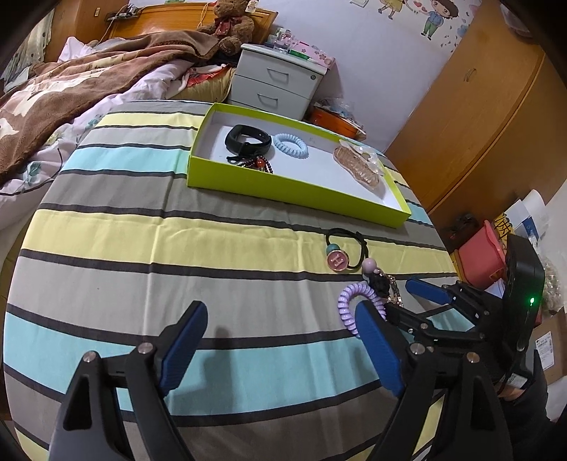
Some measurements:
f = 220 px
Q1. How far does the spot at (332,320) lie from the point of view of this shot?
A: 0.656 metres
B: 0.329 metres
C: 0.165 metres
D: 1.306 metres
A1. C

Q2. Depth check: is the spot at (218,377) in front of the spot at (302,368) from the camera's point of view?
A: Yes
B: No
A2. A

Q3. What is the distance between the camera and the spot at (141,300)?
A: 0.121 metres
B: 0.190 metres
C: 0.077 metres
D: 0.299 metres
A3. A

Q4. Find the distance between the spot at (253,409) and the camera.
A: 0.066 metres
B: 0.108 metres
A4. B

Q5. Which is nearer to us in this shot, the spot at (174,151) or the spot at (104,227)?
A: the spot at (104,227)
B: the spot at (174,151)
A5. A

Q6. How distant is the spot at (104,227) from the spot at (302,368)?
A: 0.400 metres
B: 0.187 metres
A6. B

